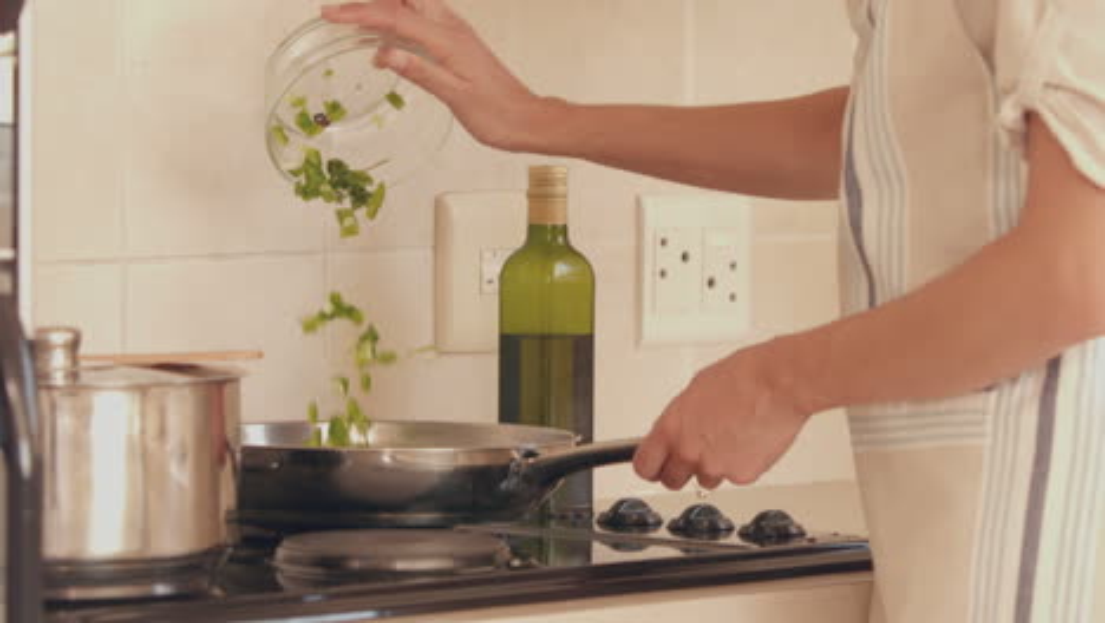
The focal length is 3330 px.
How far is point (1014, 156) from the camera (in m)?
2.32
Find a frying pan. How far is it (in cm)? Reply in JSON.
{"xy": [407, 473], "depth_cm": 258.6}
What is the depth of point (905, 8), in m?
2.38
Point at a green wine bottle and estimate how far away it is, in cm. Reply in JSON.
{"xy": [551, 331], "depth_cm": 288.4}
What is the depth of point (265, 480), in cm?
259.7
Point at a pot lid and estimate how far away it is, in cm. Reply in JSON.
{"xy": [107, 376], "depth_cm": 233.3}
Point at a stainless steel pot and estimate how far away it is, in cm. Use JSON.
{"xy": [131, 463], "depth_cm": 232.3}
